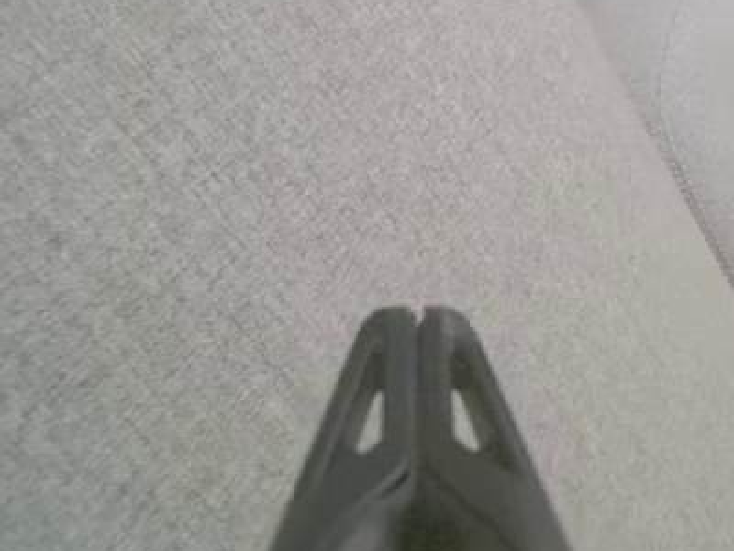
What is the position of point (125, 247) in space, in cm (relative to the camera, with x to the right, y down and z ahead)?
(-4.1, -0.5, 15.3)

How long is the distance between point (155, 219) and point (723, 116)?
611mm

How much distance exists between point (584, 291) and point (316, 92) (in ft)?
0.381

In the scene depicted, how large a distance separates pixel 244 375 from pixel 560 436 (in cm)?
10.6

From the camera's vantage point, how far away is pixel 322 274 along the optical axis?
7.31 inches

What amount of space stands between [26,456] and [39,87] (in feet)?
0.197

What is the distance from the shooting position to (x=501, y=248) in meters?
0.242

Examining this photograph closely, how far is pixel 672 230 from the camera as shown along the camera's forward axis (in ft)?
1.231

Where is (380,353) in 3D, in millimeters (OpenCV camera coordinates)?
(2, 8, 93)

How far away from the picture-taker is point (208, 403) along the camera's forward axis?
0.156 metres

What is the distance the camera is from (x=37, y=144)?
146 mm

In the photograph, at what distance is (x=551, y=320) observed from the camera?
0.825 feet

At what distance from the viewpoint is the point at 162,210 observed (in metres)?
0.160

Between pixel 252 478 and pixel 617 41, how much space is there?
2.075 ft

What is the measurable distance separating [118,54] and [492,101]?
0.134m

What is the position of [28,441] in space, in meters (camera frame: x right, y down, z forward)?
(-0.049, 0.024, 0.133)

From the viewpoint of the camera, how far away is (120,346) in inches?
5.79

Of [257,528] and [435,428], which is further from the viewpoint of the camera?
[257,528]

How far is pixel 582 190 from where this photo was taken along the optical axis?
0.993ft
